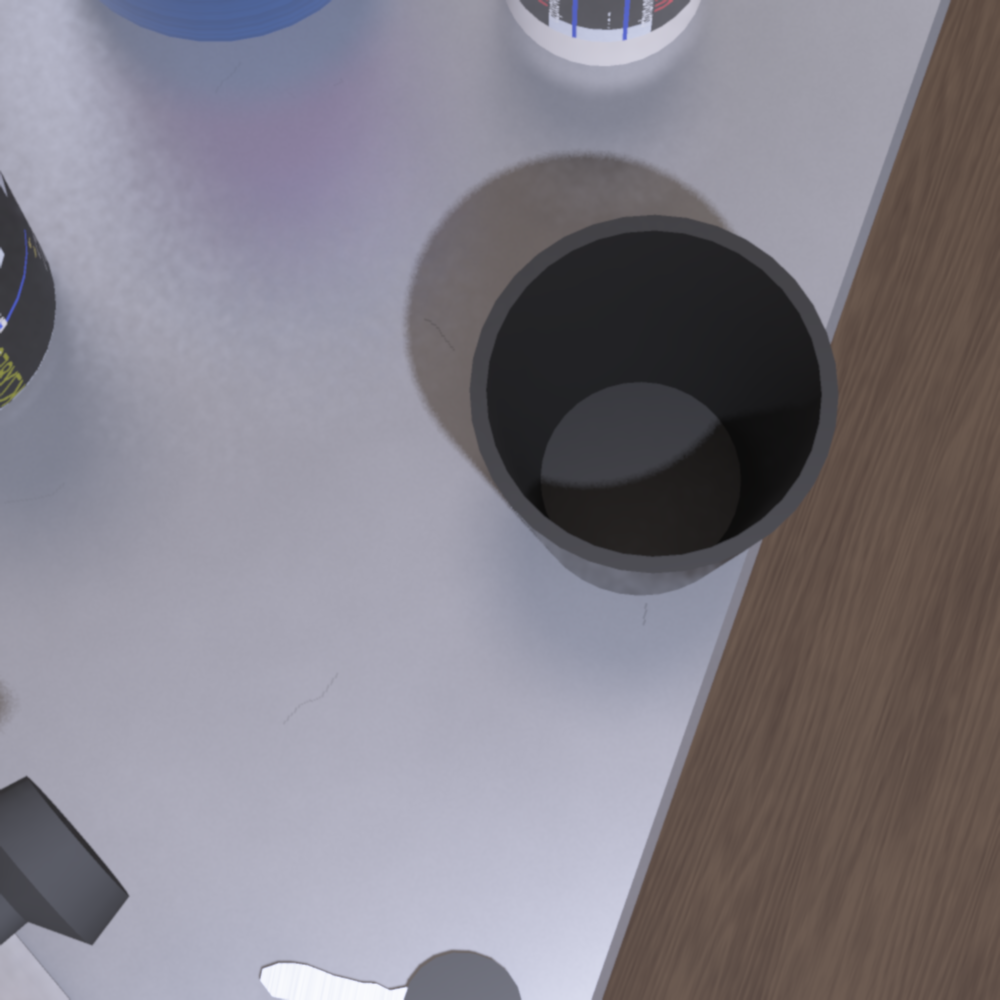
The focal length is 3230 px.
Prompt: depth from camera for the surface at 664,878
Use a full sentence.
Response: From the viewpoint of this photo, the surface at 664,878 is 134.1 cm away.

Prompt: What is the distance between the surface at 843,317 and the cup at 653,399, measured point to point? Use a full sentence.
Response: The direct distance between the surface at 843,317 and the cup at 653,399 works out to 74.0 cm.

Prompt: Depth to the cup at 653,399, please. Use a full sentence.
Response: In this image, the depth of the cup at 653,399 is roughly 66.1 cm.

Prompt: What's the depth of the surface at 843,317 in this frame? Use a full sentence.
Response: The surface at 843,317 lies at roughly 139.0 cm from the camera.

